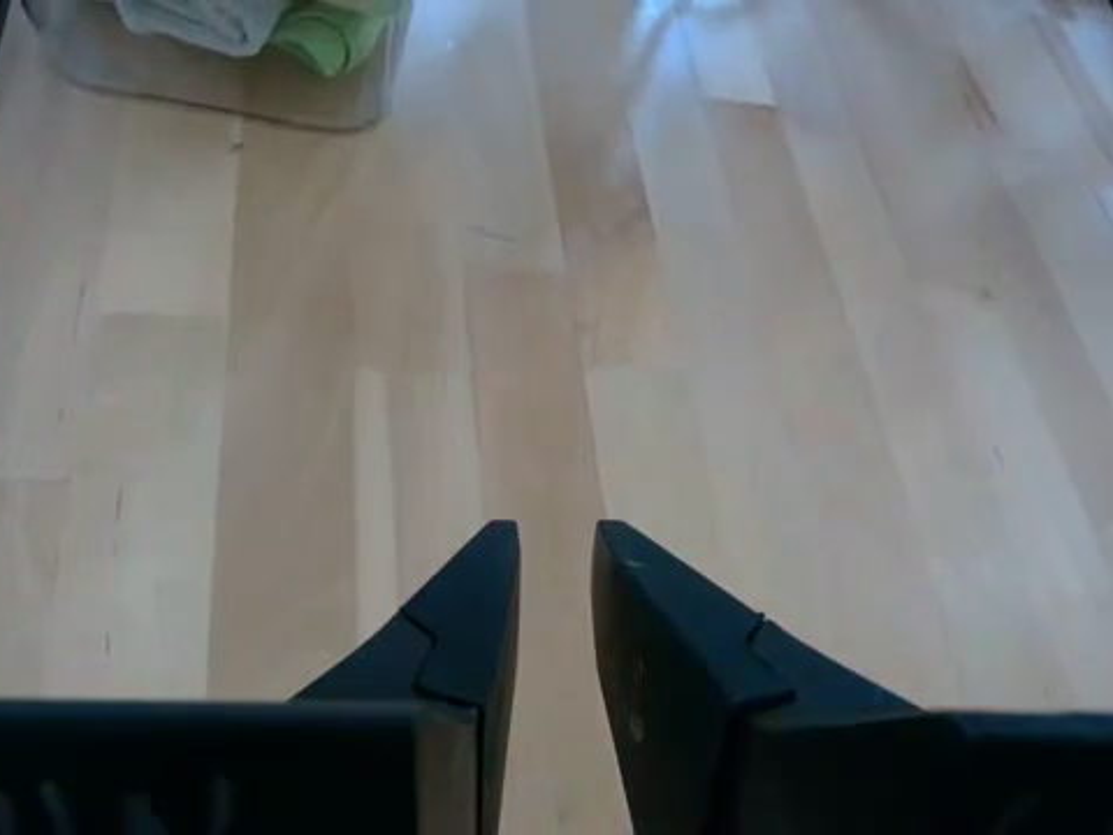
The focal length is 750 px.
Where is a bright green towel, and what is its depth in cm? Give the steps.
Position in the image: (328, 33)
Edges: (270, 39), (379, 39)
Size in the image = 379 − 270 = 109 px
True size ≈ 4.7 cm
Depth = focal length × true size ÷ size in the image = 750 × 4.7 ÷ 109 = 32.3 cm
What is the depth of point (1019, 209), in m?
0.427
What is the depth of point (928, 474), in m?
0.329
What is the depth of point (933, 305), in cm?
37.7
